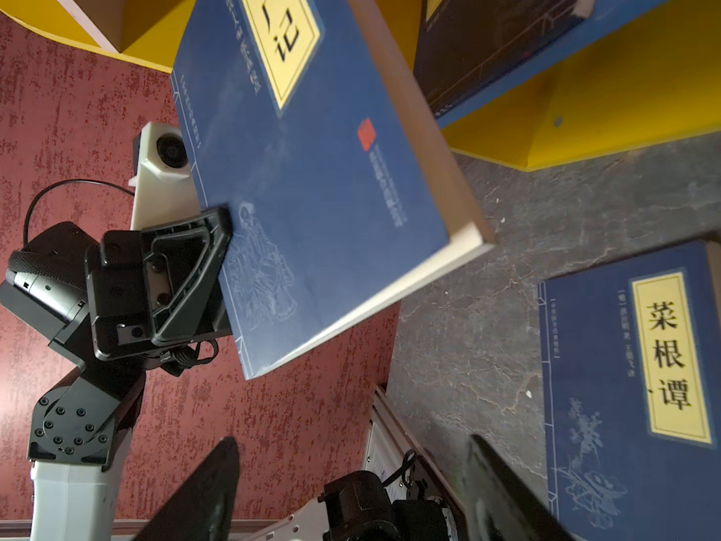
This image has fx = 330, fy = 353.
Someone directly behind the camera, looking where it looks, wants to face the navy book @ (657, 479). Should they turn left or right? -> right
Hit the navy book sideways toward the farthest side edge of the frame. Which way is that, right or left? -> left
